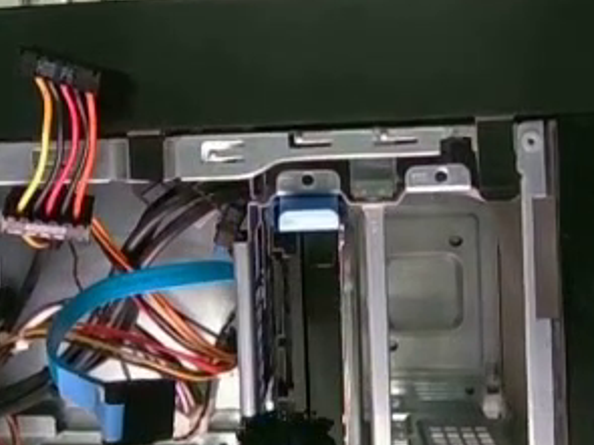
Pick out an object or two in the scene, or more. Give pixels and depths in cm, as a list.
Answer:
- disk (303, 317): 23.1 cm

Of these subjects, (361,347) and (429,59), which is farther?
(361,347)

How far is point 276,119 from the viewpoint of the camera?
0.671 ft

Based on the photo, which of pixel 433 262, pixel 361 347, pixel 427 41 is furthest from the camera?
pixel 433 262

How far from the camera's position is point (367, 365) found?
233 mm

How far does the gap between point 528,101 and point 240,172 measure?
0.076 meters

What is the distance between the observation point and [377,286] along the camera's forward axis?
0.749ft

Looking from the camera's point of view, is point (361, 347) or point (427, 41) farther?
point (361, 347)

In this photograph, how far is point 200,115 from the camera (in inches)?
8.06

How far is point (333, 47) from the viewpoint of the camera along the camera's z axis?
202mm

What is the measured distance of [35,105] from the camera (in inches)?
8.11

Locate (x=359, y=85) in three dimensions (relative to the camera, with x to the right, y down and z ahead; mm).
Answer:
(16, -35, 203)

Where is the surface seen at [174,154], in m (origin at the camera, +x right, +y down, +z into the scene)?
(-0.033, -0.019, 0.212)

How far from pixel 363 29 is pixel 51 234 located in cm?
10.0

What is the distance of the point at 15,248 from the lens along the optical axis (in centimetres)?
38.0

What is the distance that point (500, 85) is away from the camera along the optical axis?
0.662ft

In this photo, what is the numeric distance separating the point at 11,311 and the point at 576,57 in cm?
28.6

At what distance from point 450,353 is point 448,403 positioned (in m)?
0.023
